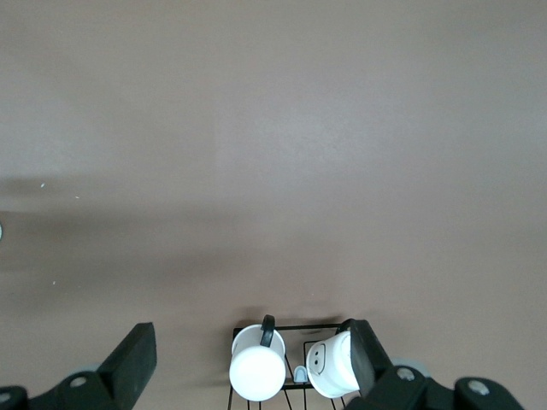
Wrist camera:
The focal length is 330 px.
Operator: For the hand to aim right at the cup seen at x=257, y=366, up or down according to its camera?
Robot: Down
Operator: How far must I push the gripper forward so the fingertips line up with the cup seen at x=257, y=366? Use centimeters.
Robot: 31.5 cm
